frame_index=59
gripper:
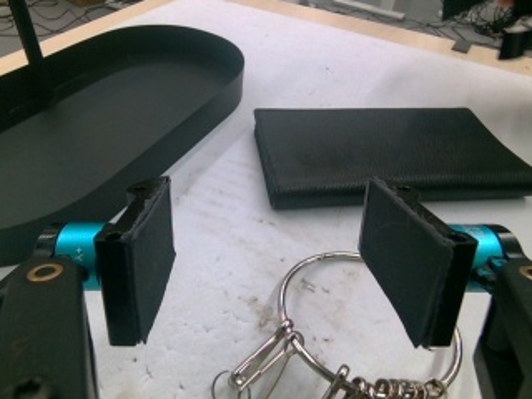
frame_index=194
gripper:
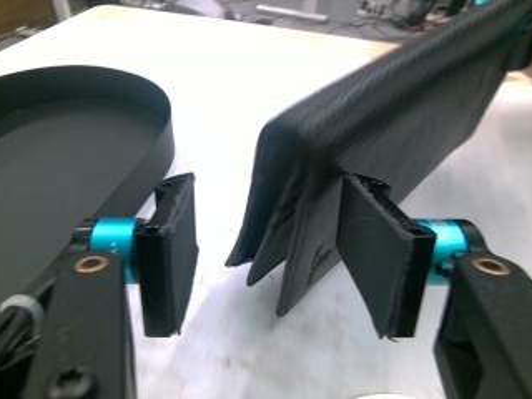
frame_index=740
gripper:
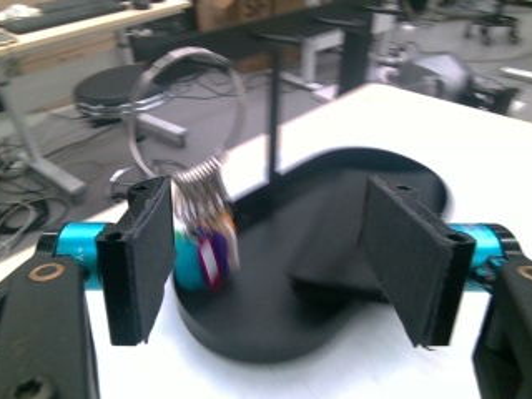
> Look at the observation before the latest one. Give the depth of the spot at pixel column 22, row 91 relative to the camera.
Roughly 26.1 cm from the viewpoint.
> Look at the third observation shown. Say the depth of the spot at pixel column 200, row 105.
Roughly 212.1 cm.
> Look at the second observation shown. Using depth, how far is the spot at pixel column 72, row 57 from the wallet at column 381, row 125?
About 36.3 cm.
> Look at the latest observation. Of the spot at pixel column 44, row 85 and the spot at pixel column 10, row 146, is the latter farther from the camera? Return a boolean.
True
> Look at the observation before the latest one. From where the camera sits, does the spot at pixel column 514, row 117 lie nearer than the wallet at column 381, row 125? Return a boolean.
False
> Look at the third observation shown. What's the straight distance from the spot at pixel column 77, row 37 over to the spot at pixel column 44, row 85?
Best guess: 48.1 cm.
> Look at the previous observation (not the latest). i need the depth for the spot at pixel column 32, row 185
Somewhere near 21.1 cm.
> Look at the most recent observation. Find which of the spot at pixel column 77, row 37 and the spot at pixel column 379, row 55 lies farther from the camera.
It's the spot at pixel column 379, row 55.
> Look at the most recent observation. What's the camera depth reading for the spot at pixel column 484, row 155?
48.0 cm, roughly.
